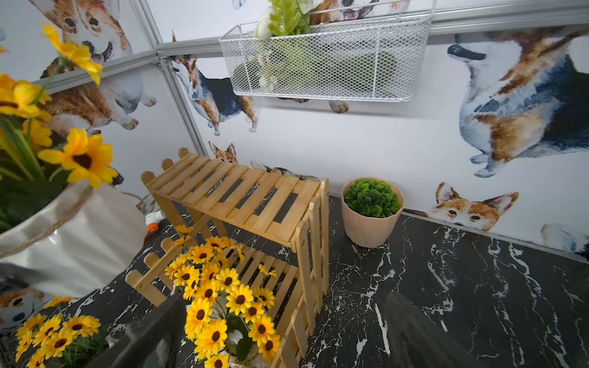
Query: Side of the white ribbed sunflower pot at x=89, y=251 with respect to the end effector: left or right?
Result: left
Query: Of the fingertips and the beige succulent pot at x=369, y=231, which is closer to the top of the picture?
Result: the beige succulent pot at x=369, y=231
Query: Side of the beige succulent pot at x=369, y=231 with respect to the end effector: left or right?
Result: right
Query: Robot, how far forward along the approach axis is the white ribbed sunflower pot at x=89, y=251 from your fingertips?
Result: 6.5cm
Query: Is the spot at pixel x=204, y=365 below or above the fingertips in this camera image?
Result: below
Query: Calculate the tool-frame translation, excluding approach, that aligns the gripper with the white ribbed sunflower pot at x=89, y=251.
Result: 16.3cm to the left and 3.2cm down
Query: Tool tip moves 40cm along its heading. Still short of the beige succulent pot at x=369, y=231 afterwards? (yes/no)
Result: no
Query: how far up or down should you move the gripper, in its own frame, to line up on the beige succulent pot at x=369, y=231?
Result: 20.7cm down
